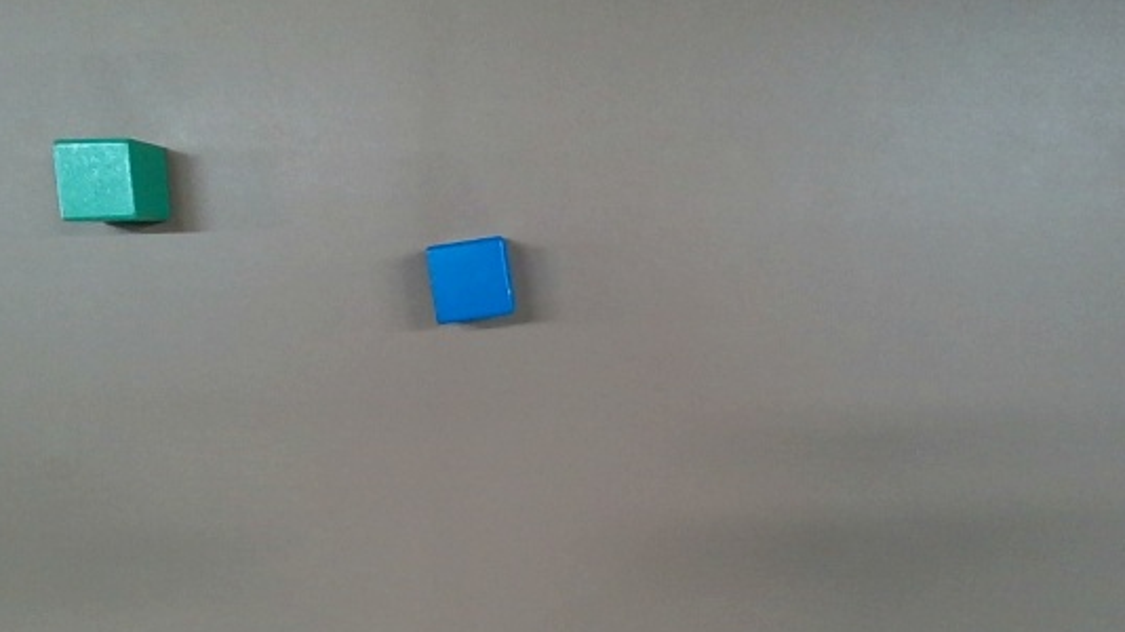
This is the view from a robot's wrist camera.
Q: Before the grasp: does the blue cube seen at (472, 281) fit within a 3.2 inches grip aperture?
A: Yes.
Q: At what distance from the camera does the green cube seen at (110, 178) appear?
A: 20.0 inches.
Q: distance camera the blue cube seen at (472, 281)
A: 20.3 inches.
